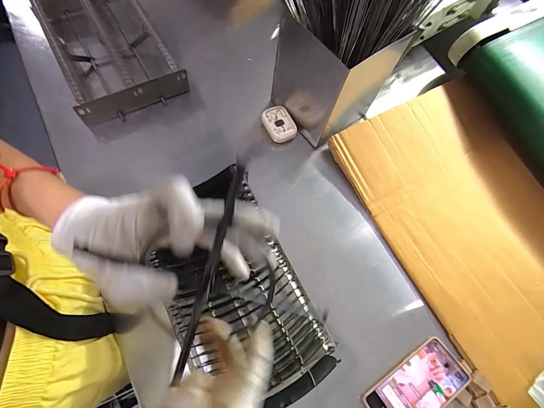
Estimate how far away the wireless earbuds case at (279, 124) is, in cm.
59.0
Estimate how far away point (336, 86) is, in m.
0.48
